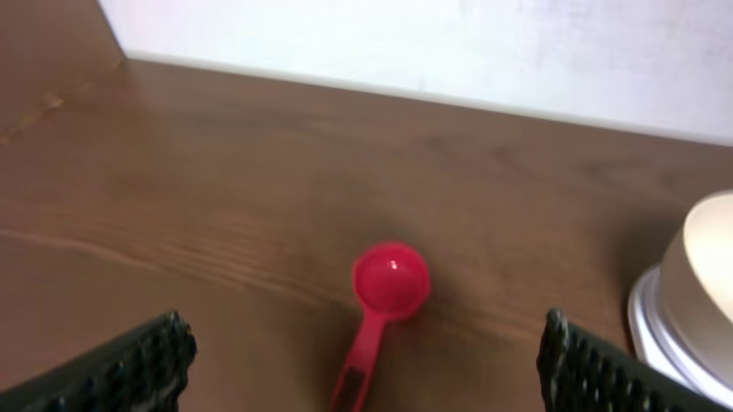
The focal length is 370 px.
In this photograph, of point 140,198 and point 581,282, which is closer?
point 581,282

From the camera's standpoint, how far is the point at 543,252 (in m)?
0.372

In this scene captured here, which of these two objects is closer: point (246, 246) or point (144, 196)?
point (246, 246)

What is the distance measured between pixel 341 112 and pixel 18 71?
0.405 m

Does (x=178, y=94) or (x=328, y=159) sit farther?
(x=178, y=94)

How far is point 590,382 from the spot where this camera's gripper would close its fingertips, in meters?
0.051

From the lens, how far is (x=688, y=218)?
10.58 inches

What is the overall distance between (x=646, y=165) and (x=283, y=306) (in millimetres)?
470

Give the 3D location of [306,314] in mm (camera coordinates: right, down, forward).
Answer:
(-54, 92, 319)

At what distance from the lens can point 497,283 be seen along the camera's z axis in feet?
1.136

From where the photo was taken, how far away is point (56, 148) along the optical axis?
44.9 cm

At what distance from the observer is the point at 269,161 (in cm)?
44.6

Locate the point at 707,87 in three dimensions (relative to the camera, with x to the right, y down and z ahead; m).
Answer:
(0.417, -0.147, 0.455)

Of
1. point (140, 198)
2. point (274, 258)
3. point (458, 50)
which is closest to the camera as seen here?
point (274, 258)

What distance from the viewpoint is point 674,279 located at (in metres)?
0.263

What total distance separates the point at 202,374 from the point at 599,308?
34.1 centimetres

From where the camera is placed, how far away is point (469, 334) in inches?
12.29

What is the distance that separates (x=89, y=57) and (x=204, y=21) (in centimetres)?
18.1

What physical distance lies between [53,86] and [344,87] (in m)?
0.398

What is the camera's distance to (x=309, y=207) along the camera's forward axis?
0.400m

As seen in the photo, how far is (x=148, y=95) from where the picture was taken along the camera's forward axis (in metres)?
0.532

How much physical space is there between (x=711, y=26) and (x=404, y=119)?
356 mm

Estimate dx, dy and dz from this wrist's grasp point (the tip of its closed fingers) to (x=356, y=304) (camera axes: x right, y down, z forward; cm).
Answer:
(-1.0, 5.3, 23.1)

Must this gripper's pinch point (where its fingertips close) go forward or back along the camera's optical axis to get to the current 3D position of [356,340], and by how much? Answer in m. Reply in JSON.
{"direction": "forward", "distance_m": 0.191}

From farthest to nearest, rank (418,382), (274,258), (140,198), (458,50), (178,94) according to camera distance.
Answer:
(178,94), (458,50), (140,198), (274,258), (418,382)

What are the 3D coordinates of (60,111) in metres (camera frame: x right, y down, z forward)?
(-0.419, -0.129, 0.499)

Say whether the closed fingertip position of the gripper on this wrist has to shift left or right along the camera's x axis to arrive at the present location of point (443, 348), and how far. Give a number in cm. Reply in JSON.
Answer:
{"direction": "right", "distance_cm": 6.2}
